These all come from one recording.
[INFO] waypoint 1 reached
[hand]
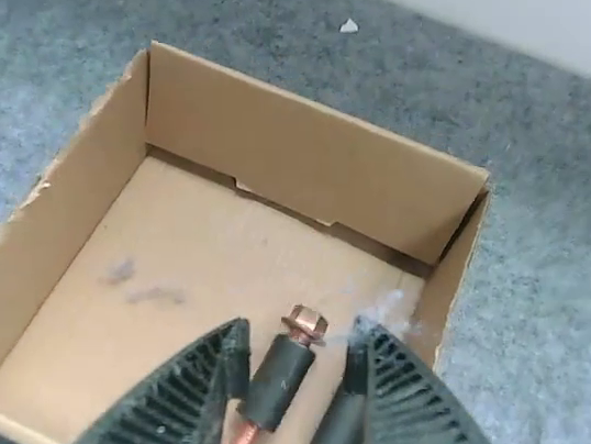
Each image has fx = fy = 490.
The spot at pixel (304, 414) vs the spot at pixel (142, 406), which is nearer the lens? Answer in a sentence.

The spot at pixel (142, 406) is nearer the lens.

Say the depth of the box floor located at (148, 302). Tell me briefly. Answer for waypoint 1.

Looks like 21.3 cm.

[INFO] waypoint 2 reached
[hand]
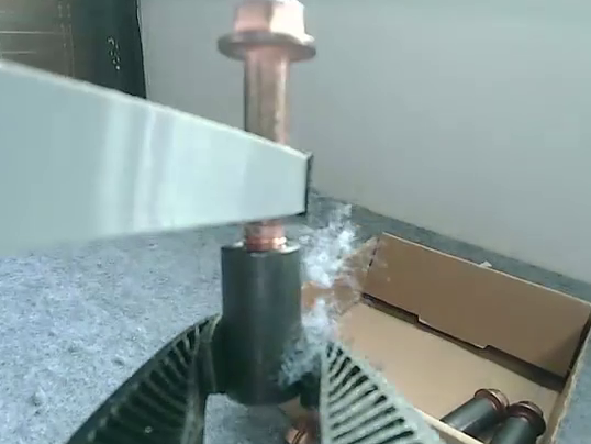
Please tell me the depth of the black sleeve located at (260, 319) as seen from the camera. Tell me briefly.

Roughly 10.8 cm.

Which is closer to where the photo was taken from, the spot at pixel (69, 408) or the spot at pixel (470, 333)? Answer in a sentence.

The spot at pixel (69, 408) is nearer the lens.

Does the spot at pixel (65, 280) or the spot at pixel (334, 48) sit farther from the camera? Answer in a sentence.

The spot at pixel (334, 48) is farther.

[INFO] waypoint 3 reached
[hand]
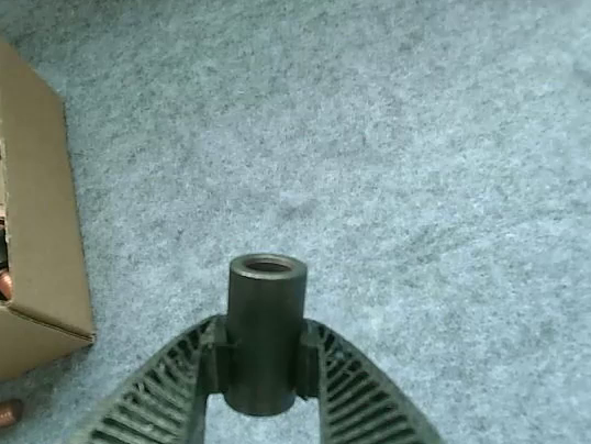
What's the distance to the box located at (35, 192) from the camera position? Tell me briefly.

20.9 cm, roughly.

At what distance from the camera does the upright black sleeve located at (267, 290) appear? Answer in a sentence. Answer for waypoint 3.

I'd estimate 10.9 cm.

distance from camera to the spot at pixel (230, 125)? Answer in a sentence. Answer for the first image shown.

That's 21.8 cm.

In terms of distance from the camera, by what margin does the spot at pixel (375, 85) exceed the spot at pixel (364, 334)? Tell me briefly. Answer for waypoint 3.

By about 4.7 cm.

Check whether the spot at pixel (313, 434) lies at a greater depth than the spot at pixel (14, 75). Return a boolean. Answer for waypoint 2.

true

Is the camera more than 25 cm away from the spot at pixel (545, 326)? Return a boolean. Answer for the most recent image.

false

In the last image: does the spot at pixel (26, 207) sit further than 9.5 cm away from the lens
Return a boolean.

true

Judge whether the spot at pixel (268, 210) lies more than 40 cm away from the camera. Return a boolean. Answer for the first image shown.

false

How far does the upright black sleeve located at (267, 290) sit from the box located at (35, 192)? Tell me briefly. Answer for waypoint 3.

Looks like 14.6 cm.

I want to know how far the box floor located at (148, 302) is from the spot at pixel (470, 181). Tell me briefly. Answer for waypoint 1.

Roughly 14.2 cm.

